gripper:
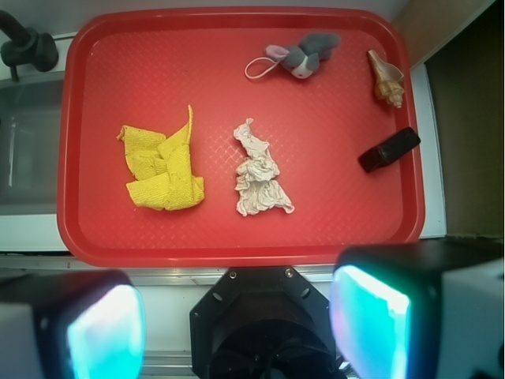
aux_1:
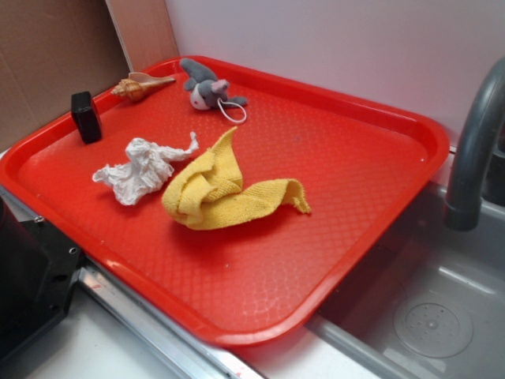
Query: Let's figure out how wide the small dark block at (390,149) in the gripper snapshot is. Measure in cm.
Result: 2.4 cm
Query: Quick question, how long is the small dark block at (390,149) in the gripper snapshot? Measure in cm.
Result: 6.4 cm
